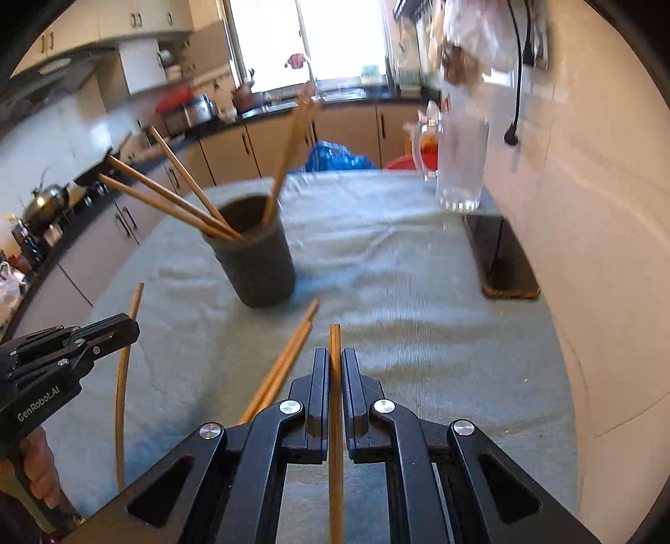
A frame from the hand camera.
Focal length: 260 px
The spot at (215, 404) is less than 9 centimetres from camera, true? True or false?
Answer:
false
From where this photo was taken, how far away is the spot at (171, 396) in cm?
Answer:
21.6 centimetres
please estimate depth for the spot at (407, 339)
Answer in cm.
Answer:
23.2 centimetres
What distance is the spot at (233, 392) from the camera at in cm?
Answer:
21.7 centimetres
